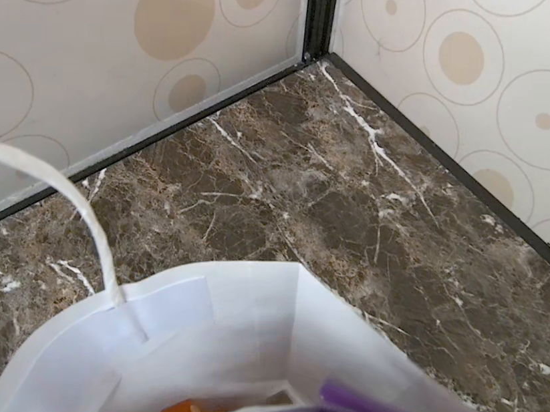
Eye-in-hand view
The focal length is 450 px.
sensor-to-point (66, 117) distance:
21 in
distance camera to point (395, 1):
22 in
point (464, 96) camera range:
21 in
